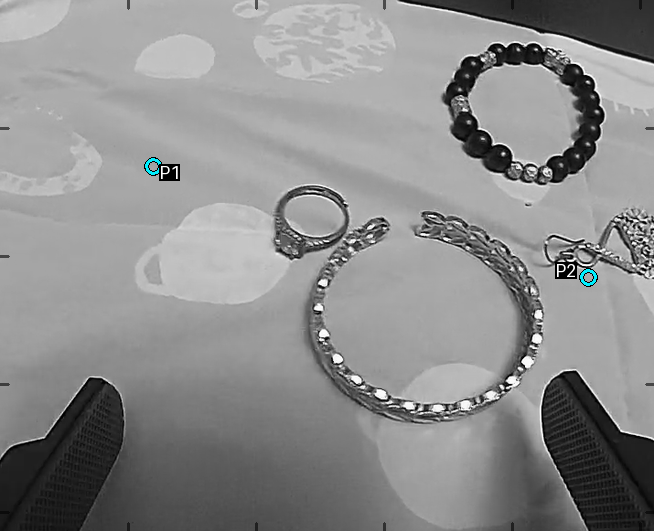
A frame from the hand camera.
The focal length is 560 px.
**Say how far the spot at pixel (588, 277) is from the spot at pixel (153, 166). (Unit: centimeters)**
13.2 centimeters

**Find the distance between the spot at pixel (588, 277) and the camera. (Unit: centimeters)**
15.0 centimeters

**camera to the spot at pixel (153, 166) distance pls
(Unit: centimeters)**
16.4 centimeters

